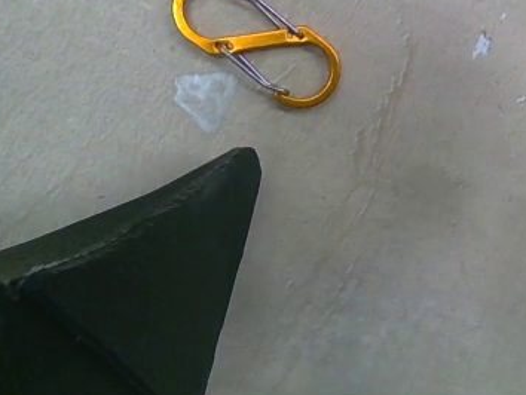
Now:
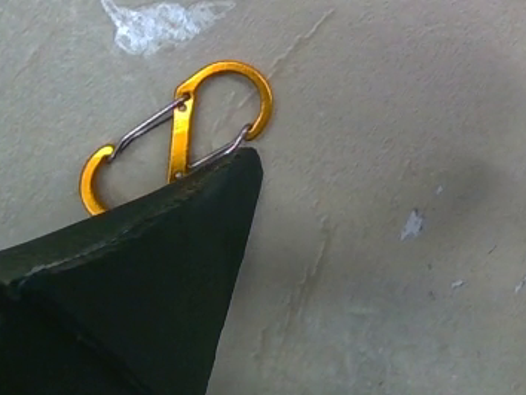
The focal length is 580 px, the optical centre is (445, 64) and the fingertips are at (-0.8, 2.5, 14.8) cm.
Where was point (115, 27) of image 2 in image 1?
out of view
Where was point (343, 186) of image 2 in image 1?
[422, 8]
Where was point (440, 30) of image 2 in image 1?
out of view
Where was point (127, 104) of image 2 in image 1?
out of view
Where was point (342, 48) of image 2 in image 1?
out of view
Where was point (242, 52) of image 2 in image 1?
out of view
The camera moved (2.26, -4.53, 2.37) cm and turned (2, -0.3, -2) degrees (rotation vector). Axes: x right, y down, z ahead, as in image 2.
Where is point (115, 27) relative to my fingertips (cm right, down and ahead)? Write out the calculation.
Same point in image 1: out of view, so can't triangulate
Depth ≈ 14.4 cm
Right of the camera = (x − centre x) × depth / focal length = (115 − 445) × 14.4 / 580 = -8.2 cm
Down from the camera = (y − centre y) × depth / focal length = (27 − 64) × 14.4 / 580 = -0.9 cm
Offset = (right, down, depth) − fingertips = (-8.2, -0.9, 14.4) − (-0.8, 2.5, 14.8) = (-7.4, -3.4, -0.4) cm
Between the fingers? no
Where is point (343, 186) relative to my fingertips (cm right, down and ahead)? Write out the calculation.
Same point in image 1: (422, 8)
Lens distortion: small
Without the rotation = (422, 8) rotated by (-2, 0.3, 2) degrees = (427, 28)
Disparity in y = 28 − 186 = -158 px
Pixels from centre = 28 − 64 = -36 px
Depth = (focal length × move down − pixels from centre × move ahead) / disparity = (580 × (-4.53) − (-36) × 2.37) / (-158) = (-2627.4 − (-85.32)) / (-158) = -2542.08 / (-158) = 16.1 cm
Right of the camera = (x − centre x) × depth / focal length = (343 − 445) × 16.1 / 580 = -2.8 cm
Down from the camera = (y − centre y) × depth / focal length = (186 − 64) × 16.1 / 580 = 3.4 cm
Offset = (right, down, depth) − fingertips = (-2.8, 3.4, 16.1) − (-0.8, 2.5, 14.8) = (-2.0, 0.9, 1.3) cm
Between the fingers? maybe
